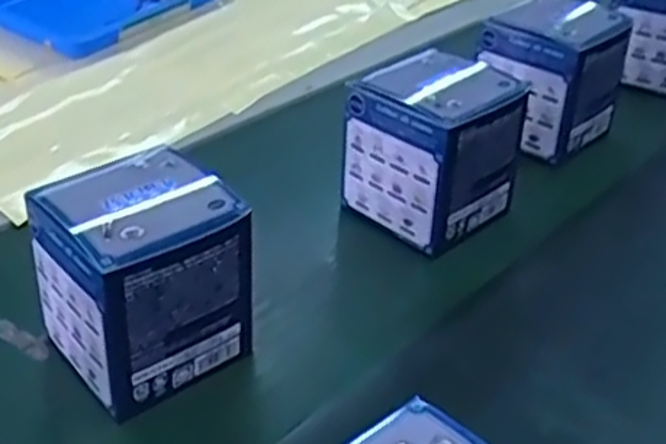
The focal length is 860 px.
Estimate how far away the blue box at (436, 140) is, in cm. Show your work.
Edge pixels: (432, 48), (432, 256)
Physical span ≈ 13.1 cm
Apparent span = 256 - 48 = 208 px
Depth = focal length · physical span / apparent span = 860 · 13.1 / 208 = 54.2 cm
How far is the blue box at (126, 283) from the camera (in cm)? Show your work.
Edge pixels: (138, 153), (138, 413)
Physical span ≈ 13.0 cm
Apparent span = 413 - 153 = 260 px
Depth = focal length · physical span / apparent span = 860 · 13.0 / 260 = 43.0 cm
